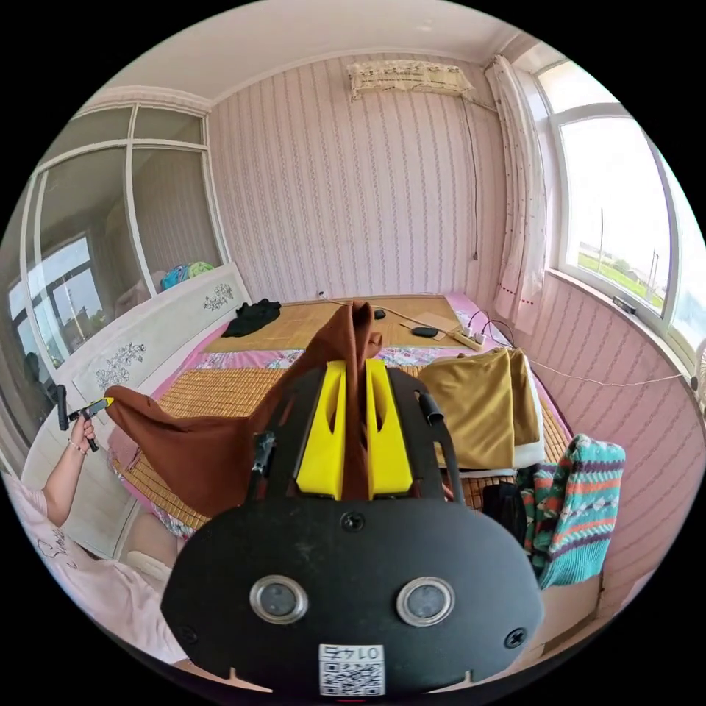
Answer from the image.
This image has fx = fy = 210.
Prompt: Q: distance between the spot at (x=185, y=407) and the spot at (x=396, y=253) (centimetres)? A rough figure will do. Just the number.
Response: 202

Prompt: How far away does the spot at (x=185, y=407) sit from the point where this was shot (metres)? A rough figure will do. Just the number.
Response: 0.94

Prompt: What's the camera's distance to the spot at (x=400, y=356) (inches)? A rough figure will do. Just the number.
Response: 43

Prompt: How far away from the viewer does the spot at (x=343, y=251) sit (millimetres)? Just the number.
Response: 1820

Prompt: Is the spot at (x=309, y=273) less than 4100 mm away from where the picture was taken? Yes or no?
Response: Yes

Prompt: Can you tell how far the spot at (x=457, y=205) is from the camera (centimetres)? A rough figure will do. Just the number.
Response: 135

